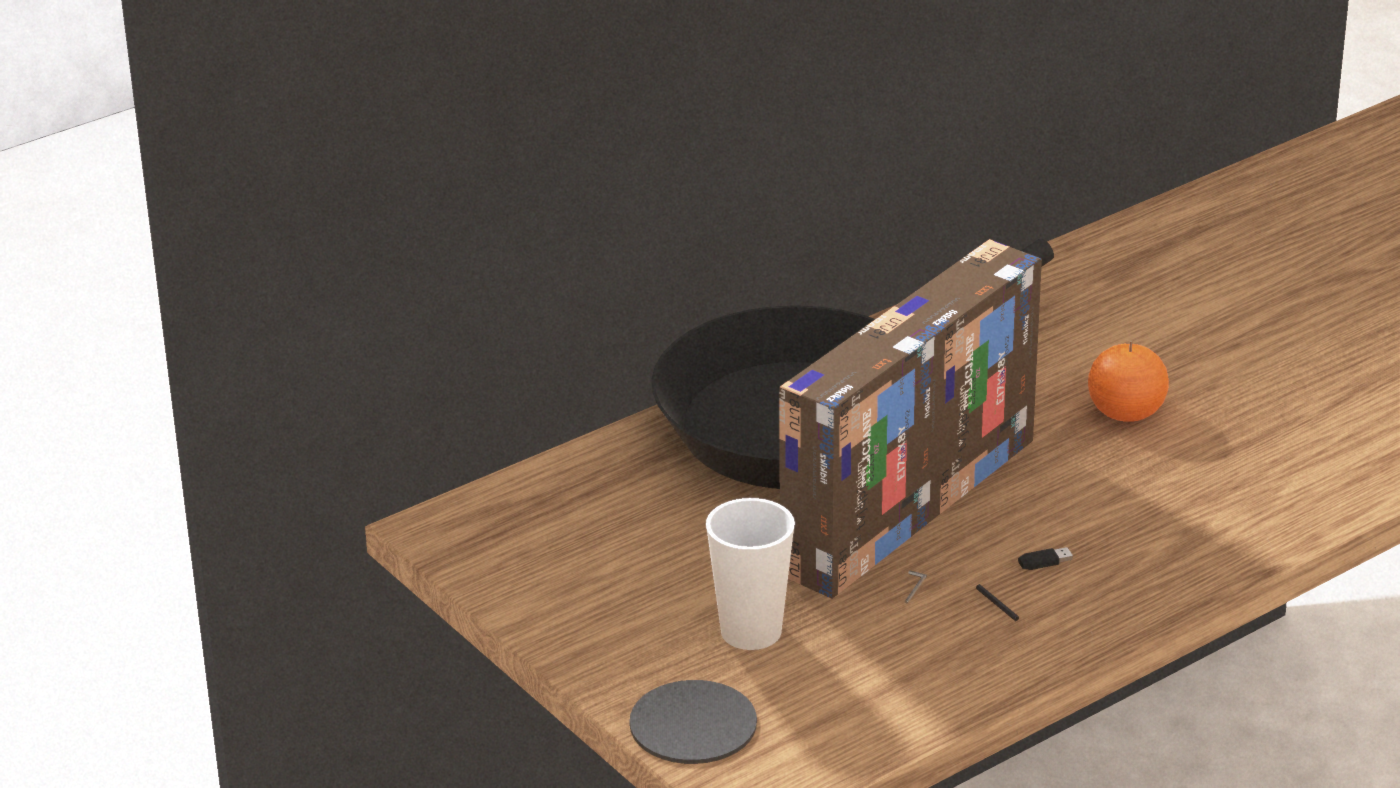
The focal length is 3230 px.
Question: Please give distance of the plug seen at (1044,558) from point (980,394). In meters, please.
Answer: 0.15 m

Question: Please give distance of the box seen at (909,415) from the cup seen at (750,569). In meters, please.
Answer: 0.20 m

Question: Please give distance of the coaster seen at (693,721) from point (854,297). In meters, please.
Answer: 0.98 m

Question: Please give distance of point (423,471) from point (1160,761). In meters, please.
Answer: 1.17 m

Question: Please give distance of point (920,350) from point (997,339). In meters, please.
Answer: 0.12 m

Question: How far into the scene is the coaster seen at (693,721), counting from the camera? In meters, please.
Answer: 2.39 m

